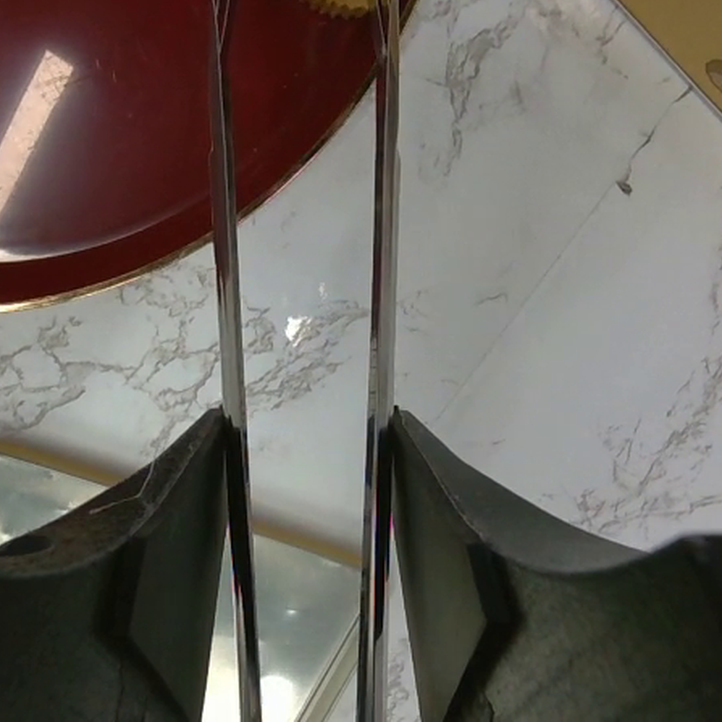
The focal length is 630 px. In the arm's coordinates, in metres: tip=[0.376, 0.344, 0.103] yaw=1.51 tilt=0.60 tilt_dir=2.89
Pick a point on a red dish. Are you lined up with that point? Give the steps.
Red dish: at (7, 141)
Spot straight below the gripper: (277, 328)
Gap right in the image ≈ -0.084 m
Gap up in the image ≈ 0.066 m
Image right, in the arm's axes = (cos(yaw), sin(yaw)) = (cos(1.51), sin(1.51)) = (0.061, 0.998)
Image up, in the arm's axes = (-sin(yaw), cos(yaw)) = (-0.998, 0.061)
Move = gap right * image right + gap up * image up = -0.084 * (0.061, 0.998) + 0.066 * (-0.998, 0.061) = (-0.071, -0.080) m
New position = tip + move = (0.376, 0.344) + (-0.071, -0.080) = (0.305, 0.264) m
Distance to move = sqrt((-0.071)^2 + (-0.080)^2) = 0.107 m
Lined up (within 0.02 m)? 0.107 >= 0.02, so no
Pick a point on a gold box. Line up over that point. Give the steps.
Gold box: at (714, 7)
Spot straight below the gripper: (277, 328)
Gap right in the image ≈ 0.125 m
Gap up in the image ≈ 0.103 m
Image right, in the arm's axes = (cos(yaw), sin(yaw)) = (cos(1.51), sin(1.51)) = (0.061, 0.998)
Image up, in the arm's axes = (-sin(yaw), cos(yaw)) = (-0.998, 0.061)
Move = gap right * image right + gap up * image up = 0.125 * (0.061, 0.998) + 0.103 * (-0.998, 0.061) = (-0.095, 0.131) m
New position = tip + move = (0.376, 0.344) + (-0.095, 0.131) = (0.281, 0.475) m
Distance to move = sqrt((-0.095)^2 + 0.131^2) = 0.162 m
Lined up already (within 0.02 m)? 0.162 >= 0.02, so no
